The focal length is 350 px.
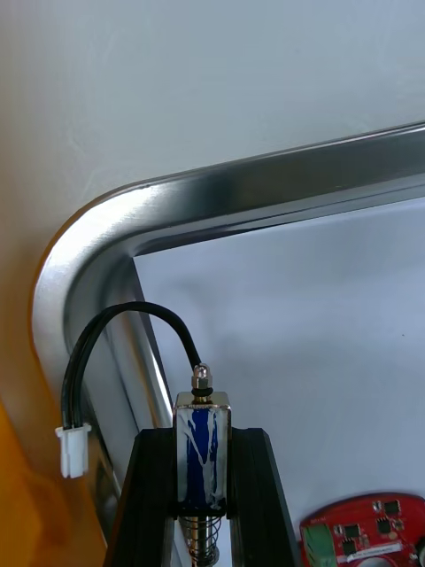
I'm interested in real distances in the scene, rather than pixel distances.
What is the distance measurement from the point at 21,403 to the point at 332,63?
0.160 m

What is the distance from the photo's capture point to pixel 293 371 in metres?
0.129

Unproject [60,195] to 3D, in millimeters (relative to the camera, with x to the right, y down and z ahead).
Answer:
(-47, -26, 114)

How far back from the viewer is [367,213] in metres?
0.117

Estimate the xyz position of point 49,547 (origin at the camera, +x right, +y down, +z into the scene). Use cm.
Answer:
(-6.1, 10.8, 13.6)

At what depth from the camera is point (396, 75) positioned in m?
0.109

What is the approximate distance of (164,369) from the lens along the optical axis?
0.417 ft

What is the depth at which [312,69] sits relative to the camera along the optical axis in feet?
0.353

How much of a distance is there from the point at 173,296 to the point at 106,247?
38 millimetres

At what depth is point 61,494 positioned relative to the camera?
0.139 m

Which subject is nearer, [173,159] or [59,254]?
[59,254]

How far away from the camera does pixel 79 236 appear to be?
3.41 inches

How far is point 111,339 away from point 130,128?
6.8cm

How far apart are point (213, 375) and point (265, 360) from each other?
0.78 inches

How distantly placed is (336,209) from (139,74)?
76 mm

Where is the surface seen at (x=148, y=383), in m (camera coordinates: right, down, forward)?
(-0.020, 0.039, 0.124)

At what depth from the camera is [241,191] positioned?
8.7cm

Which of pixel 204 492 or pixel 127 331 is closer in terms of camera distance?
pixel 204 492

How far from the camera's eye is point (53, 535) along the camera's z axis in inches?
5.48

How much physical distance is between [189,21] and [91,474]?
140mm

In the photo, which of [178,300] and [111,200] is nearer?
[111,200]
